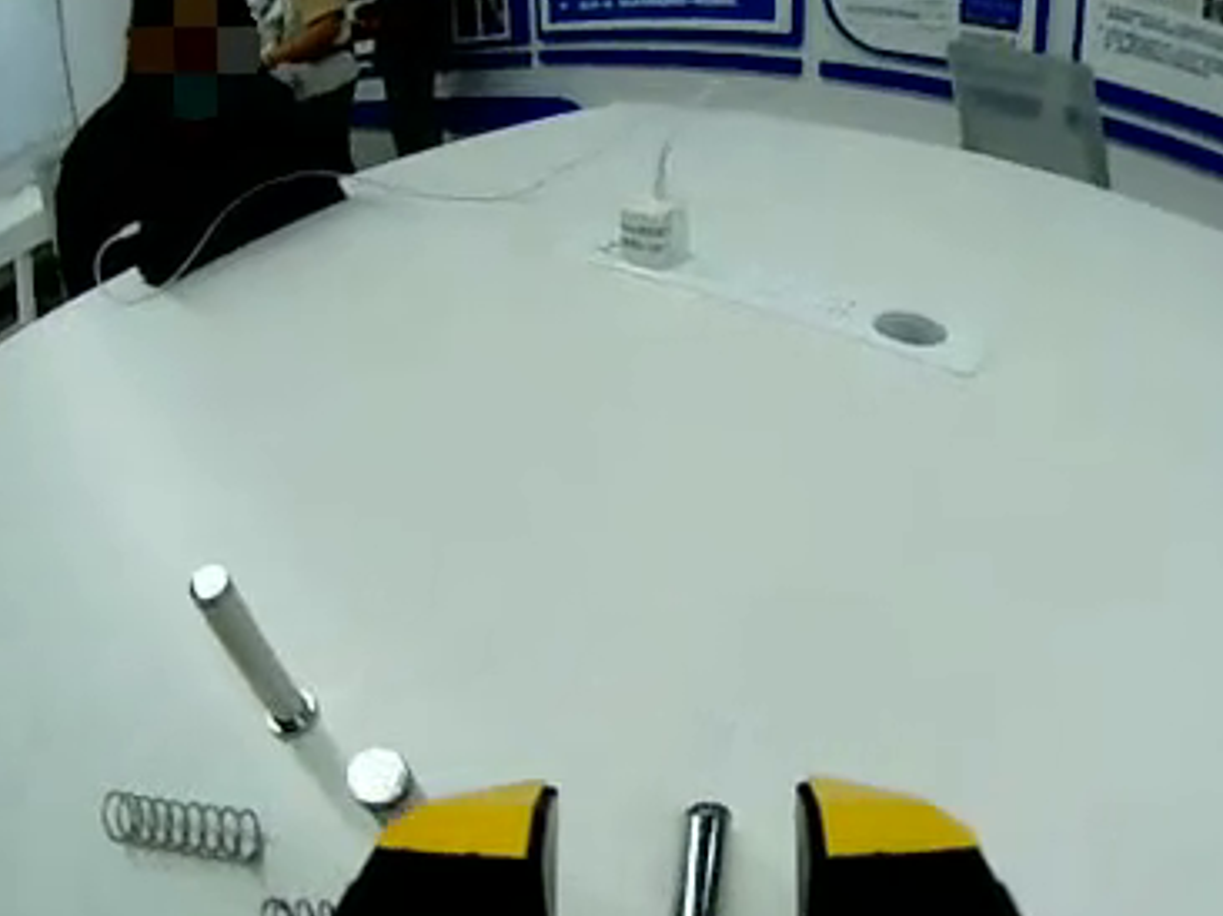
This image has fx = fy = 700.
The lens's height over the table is 16.6 cm.
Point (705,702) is 0.0 cm above the table.
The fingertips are 4.1 cm off the table.
